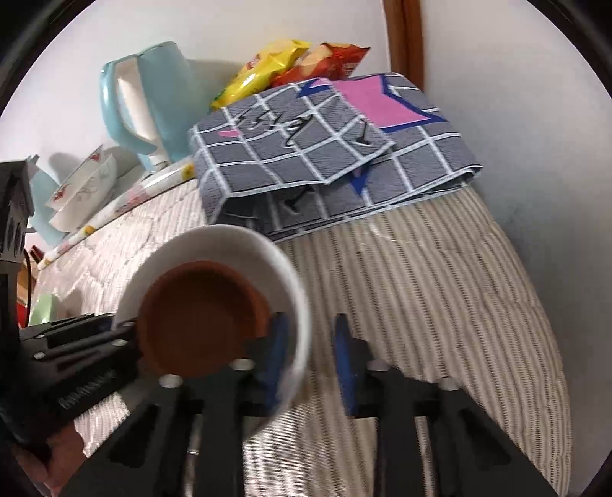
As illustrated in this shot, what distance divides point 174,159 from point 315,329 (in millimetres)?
305

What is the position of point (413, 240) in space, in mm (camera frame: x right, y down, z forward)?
(80, -16, 172)

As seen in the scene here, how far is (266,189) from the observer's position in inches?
6.15

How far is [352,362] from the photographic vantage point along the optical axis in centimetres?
8.1

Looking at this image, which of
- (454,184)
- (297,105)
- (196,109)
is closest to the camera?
(454,184)

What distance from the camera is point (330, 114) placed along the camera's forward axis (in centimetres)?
20.2

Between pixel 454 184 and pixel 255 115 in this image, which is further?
pixel 255 115

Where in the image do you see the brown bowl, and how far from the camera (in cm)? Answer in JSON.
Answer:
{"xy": [195, 328], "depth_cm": 11.4}

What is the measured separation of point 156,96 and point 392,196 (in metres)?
0.323

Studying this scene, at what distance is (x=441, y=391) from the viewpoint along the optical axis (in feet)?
0.201

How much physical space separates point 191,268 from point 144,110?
0.273 meters

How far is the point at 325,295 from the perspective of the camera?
0.526ft

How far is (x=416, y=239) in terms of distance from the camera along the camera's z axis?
172 millimetres

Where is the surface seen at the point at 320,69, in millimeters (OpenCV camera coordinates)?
(11, -216, 202)

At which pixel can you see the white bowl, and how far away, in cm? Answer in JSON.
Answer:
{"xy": [249, 244], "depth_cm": 12.2}

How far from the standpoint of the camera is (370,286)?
158 millimetres

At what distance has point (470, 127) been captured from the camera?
0.886ft

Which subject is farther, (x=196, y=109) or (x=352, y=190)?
(x=196, y=109)

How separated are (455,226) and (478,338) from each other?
0.096 m
